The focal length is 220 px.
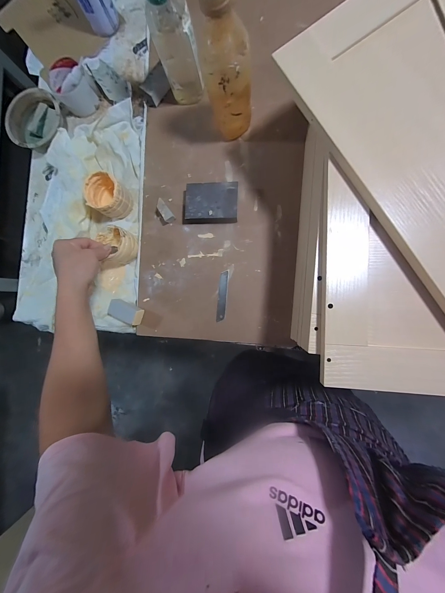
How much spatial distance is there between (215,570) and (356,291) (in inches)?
10.80

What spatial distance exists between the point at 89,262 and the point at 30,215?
1.062ft

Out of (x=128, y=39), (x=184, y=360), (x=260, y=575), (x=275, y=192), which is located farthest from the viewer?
(x=184, y=360)

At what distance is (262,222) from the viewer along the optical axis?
0.427m

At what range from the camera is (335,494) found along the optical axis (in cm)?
18.2

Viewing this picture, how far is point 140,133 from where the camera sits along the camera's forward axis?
18.31 inches

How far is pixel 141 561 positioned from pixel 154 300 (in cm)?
35.4

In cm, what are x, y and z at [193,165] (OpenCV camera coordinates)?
(-5.9, -26.8, 44.8)

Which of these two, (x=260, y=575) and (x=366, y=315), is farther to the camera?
(x=366, y=315)

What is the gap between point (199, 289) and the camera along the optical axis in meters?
0.440

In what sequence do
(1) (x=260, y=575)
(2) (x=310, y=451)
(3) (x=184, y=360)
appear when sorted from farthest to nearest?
(3) (x=184, y=360), (2) (x=310, y=451), (1) (x=260, y=575)

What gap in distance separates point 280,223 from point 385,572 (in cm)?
42.6

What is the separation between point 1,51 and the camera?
1142mm

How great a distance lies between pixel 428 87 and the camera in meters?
0.246

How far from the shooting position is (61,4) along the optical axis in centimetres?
51.2

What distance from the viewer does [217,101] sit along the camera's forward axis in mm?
366

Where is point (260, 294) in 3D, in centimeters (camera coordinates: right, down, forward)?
(7.2, -0.4, 42.3)

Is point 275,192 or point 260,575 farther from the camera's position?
point 275,192

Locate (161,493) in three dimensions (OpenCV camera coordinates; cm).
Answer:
(-6.0, 19.3, 21.5)

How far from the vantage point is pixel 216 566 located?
0.478 feet

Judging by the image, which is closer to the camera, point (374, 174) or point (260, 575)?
point (260, 575)

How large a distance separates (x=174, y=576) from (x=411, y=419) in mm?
1650

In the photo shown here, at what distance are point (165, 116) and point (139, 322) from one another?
1.397 ft
